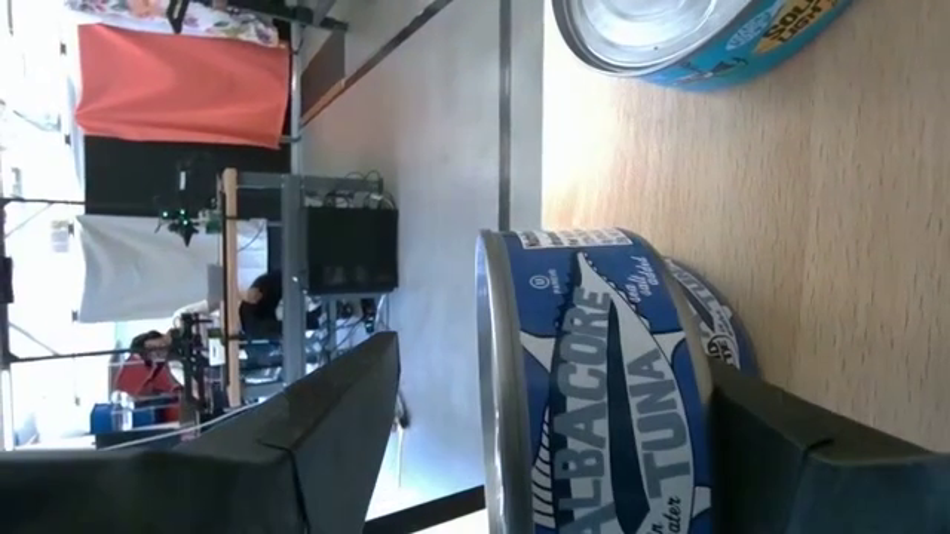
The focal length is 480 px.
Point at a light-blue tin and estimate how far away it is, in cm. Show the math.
Position in the image: (676, 34)
Edge pixels: (567, 45), (806, 45)
Size in pixels = 806 - 567 = 239 px
Real size ~ 6.3 cm
Distance from the camera = focal length * real size / size in pixels = 480 * 6.3 / 239 = 12.7 cm
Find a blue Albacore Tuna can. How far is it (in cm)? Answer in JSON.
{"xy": [603, 387], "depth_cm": 7.5}
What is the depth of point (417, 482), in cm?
255.4
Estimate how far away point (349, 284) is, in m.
2.580
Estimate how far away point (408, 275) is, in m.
2.561
